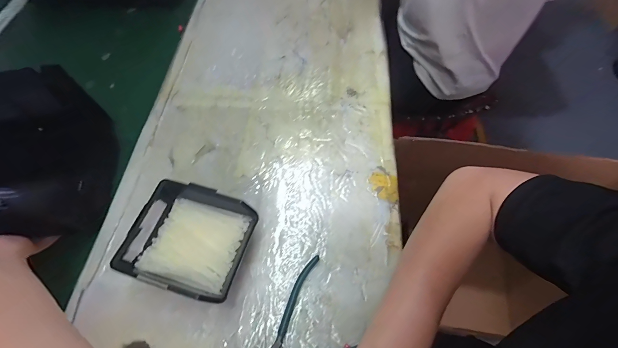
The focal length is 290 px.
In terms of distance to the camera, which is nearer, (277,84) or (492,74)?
(277,84)

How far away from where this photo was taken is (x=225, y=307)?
1.191 feet

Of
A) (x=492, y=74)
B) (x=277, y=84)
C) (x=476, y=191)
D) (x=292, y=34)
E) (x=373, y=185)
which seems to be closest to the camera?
(x=476, y=191)

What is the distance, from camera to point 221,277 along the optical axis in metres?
0.35

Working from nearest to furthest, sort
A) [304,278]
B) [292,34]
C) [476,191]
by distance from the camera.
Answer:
[476,191] < [304,278] < [292,34]

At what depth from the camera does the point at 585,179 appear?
634 mm

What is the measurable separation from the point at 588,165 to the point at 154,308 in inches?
33.26

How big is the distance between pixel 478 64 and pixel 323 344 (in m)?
0.72

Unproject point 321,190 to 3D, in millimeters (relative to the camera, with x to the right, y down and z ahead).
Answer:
(18, 25, 436)

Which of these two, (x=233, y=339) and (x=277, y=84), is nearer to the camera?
(x=233, y=339)

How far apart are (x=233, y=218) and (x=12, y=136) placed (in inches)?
15.39

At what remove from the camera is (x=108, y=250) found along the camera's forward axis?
1.292 ft

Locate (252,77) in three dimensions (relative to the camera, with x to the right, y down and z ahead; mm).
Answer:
(-108, -183, 547)

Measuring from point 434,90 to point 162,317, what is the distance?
2.592 feet

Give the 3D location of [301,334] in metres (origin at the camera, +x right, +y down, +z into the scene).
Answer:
(-0.009, 0.192, 0.347)

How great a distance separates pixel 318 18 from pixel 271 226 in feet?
1.55

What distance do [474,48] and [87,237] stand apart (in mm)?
834

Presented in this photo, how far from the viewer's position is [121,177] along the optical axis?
0.45 meters

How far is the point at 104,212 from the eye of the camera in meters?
0.42

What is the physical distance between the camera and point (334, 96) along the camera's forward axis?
0.53 metres

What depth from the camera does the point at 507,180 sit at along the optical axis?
1.045ft

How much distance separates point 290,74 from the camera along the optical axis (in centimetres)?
54.7

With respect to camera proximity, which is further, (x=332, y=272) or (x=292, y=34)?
(x=292, y=34)
